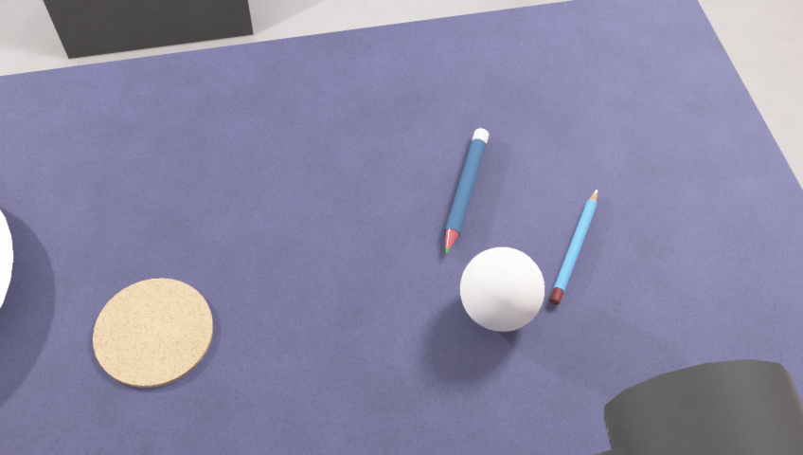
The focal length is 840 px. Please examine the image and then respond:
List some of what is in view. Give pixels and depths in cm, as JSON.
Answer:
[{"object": "coaster", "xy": [152, 333], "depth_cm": 67.5}, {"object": "pen", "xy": [574, 250], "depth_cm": 72.1}]

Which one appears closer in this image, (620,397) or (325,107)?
(620,397)

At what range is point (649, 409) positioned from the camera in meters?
0.349

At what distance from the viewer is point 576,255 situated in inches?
28.34

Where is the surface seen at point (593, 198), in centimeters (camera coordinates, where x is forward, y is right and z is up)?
(75.1, 17.1, 2.6)

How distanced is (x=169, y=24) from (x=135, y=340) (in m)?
1.531

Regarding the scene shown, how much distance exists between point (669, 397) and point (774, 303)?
1.373 ft

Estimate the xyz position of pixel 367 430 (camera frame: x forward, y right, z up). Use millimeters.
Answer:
(642, -26, -154)

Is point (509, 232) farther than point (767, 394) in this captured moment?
Yes

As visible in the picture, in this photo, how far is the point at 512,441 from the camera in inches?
25.23

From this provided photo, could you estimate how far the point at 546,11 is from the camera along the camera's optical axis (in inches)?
34.81

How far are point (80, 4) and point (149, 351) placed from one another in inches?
59.42

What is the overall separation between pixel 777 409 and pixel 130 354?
1.607 feet

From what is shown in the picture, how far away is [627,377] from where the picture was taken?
67.1cm

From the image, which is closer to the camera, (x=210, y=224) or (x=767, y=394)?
(x=767, y=394)

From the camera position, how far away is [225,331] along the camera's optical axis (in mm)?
682

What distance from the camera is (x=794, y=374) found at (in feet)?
2.218

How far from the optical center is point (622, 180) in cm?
77.2
